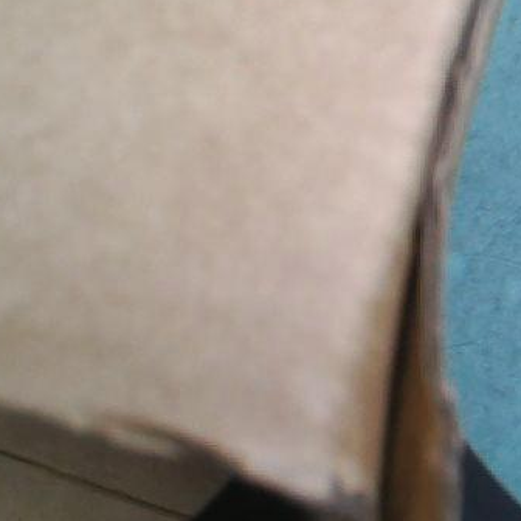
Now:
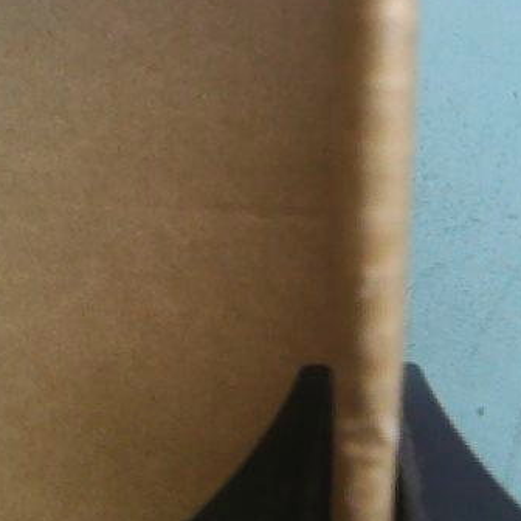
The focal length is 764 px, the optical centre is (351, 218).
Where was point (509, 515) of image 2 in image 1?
on the gripper
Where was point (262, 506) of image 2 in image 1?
on the gripper
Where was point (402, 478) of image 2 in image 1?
on the gripper
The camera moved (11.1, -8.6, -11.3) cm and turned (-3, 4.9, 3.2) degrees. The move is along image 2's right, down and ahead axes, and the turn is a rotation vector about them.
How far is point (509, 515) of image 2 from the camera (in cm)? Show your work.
Same point in image 1: it moves with the camera, so can't triangulate
Estimated depth ≈ 7.9 cm
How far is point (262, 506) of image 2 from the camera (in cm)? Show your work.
Same point in image 1: it moves with the camera, so can't triangulate
Estimated depth ≈ 7.9 cm
